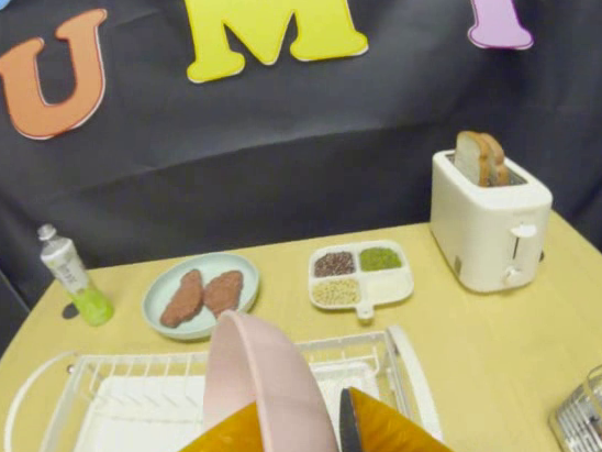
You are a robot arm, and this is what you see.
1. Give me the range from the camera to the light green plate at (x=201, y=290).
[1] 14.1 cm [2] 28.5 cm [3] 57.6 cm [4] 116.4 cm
[3]
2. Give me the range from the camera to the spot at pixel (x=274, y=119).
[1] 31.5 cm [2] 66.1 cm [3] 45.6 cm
[2]
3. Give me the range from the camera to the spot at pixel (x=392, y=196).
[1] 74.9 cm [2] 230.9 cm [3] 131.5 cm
[1]
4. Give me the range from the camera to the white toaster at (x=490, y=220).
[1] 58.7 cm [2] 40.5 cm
[2]
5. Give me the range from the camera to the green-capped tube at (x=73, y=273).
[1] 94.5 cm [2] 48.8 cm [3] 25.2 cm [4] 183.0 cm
[2]
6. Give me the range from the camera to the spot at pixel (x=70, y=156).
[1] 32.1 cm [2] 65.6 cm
[2]
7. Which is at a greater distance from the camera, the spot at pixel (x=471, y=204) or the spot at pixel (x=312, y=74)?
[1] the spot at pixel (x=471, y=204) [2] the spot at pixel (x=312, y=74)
[2]
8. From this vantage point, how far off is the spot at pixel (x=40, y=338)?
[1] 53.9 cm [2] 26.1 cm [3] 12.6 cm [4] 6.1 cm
[1]
